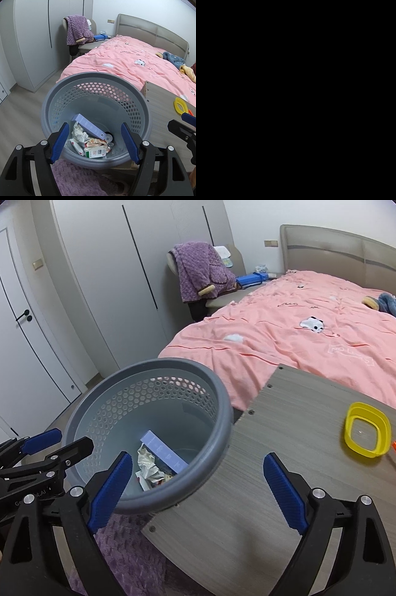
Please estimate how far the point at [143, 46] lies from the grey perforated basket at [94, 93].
146.8 centimeters.
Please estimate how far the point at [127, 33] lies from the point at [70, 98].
212.4 centimeters.
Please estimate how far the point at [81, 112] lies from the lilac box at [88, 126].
6.2 centimeters.
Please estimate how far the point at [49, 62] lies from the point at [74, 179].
141.7 centimeters.
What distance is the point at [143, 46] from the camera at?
124.8 centimeters.
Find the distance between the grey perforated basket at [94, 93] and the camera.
33.9 centimeters.
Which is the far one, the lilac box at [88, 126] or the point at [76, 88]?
The lilac box at [88, 126].
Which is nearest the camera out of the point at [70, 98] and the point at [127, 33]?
The point at [70, 98].
